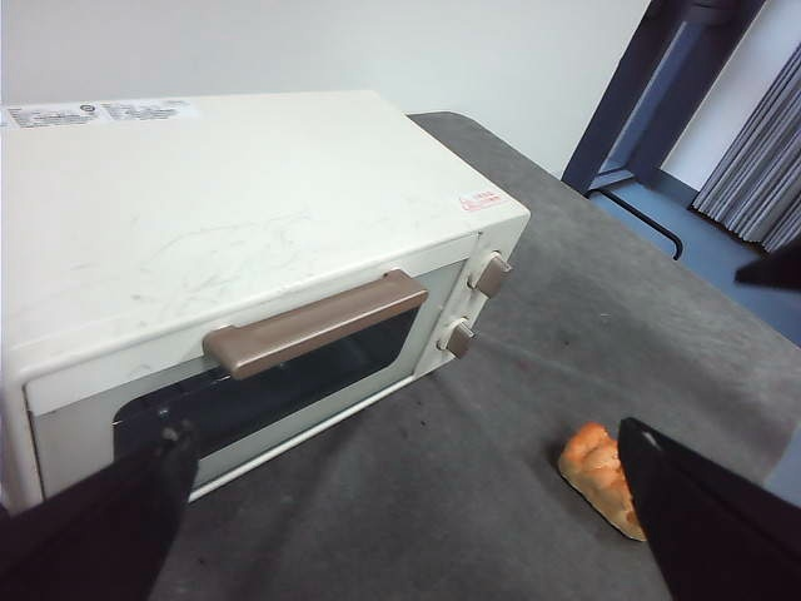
Which is nearer in depth, the bread at column 603, row 476 or the handle at column 316, row 323? Tell me briefly.
The handle is closer to the camera.
